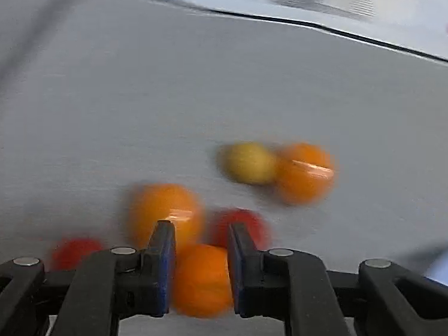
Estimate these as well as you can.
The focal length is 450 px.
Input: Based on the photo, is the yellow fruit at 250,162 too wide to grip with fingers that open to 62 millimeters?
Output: no
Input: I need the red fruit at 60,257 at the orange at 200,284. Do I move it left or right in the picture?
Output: right
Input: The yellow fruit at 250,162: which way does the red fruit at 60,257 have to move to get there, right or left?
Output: right
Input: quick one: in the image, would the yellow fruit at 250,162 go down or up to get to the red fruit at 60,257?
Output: down
